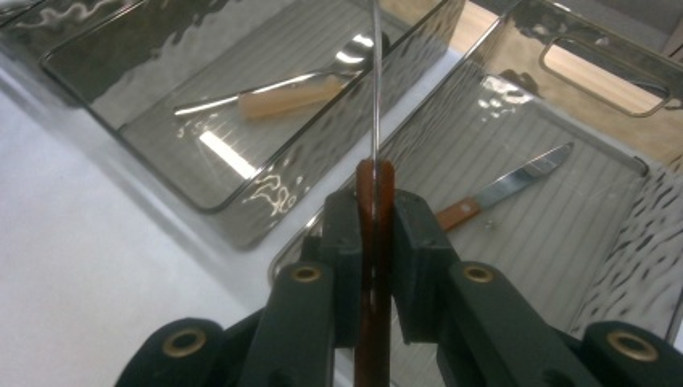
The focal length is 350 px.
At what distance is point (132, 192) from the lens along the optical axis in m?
0.25

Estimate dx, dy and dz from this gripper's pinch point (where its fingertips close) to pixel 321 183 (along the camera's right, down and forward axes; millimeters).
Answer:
(-23, -14, 147)

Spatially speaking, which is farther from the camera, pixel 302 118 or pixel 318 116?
pixel 302 118

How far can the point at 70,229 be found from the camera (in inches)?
9.43

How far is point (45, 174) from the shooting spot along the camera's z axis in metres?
0.26

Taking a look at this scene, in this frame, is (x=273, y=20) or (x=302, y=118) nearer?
(x=302, y=118)

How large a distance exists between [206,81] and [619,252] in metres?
0.33

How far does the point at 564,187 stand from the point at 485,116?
8.1 cm

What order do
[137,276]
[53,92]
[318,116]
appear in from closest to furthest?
[318,116] < [137,276] < [53,92]

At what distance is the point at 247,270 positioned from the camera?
0.23 meters

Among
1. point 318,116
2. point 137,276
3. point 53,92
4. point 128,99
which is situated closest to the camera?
point 318,116

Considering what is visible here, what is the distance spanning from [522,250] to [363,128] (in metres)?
0.14

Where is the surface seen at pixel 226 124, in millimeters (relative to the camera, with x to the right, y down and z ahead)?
(-91, -54, 277)

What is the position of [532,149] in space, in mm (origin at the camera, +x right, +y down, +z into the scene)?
(152, -35, 277)

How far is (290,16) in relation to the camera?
330 millimetres

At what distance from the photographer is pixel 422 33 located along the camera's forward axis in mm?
242

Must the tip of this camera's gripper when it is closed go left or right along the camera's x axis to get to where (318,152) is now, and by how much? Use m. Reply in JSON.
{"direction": "left", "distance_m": 0.023}

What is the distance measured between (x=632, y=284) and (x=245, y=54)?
1.064 ft

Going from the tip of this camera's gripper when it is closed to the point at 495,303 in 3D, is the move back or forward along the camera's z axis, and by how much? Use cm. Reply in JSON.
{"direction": "back", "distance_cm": 5.5}

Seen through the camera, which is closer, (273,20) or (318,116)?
(318,116)

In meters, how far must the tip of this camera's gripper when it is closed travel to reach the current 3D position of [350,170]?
0.15

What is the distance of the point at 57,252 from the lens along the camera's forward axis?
23.3 cm

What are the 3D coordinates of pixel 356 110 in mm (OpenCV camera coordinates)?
(10, -55, 231)

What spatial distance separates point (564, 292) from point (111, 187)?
1.060 ft

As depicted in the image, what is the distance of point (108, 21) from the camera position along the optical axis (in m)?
0.22

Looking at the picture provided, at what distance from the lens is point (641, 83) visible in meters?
0.24

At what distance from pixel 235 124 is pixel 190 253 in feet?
0.35
